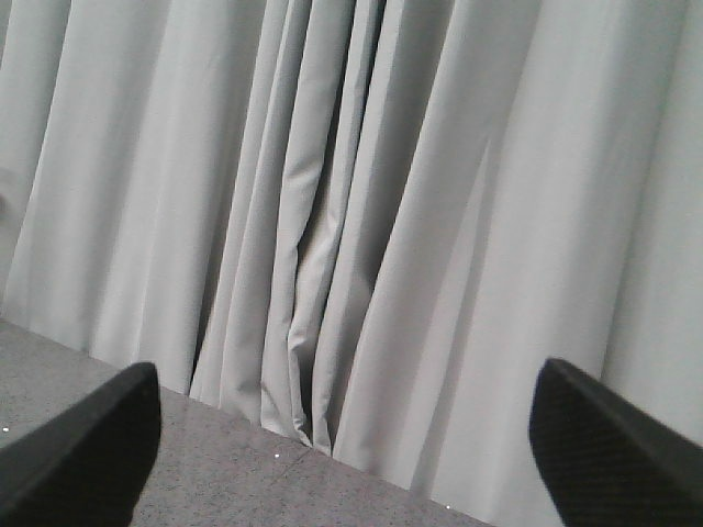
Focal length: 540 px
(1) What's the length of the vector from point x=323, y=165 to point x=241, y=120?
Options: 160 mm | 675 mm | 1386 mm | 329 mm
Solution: 160 mm
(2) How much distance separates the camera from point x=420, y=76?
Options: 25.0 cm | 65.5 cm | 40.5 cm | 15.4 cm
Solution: 65.5 cm
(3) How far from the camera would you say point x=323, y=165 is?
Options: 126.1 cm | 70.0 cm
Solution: 70.0 cm
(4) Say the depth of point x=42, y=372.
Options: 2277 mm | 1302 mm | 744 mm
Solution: 744 mm
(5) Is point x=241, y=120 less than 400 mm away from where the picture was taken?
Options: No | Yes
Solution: No
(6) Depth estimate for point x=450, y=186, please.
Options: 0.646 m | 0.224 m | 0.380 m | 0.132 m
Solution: 0.646 m
